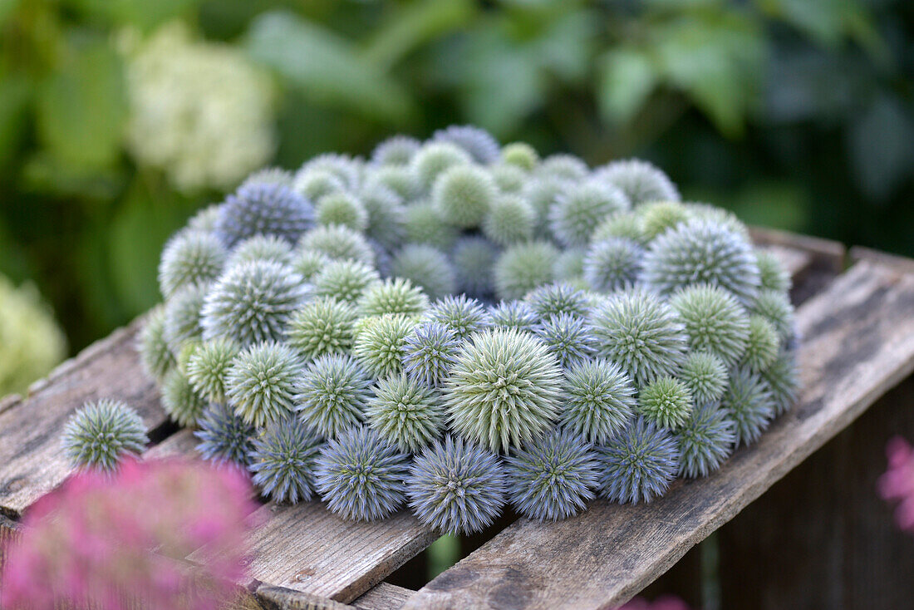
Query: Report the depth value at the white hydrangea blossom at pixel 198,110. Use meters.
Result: Estimated at 1.023 meters.
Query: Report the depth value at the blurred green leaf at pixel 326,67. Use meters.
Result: Estimated at 1.006 meters.
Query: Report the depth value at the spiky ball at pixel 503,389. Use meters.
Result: Estimated at 0.592 meters.
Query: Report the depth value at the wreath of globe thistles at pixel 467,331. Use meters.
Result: Estimated at 0.616 meters.
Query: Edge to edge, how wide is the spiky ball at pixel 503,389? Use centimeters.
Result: 4.3 centimeters, roughly.
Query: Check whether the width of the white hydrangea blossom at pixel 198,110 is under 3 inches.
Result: no
